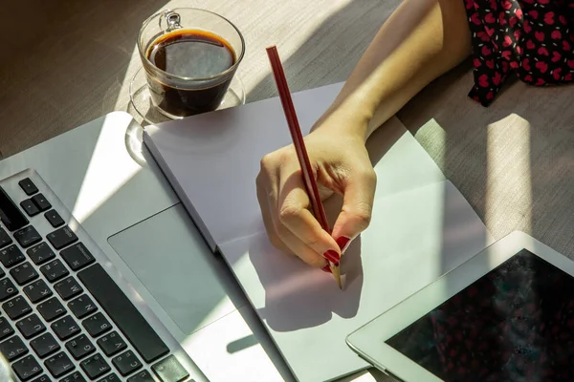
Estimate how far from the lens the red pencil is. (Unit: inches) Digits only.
29.2
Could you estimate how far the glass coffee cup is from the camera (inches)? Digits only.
32.8
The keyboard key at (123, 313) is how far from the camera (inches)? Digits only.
28.4
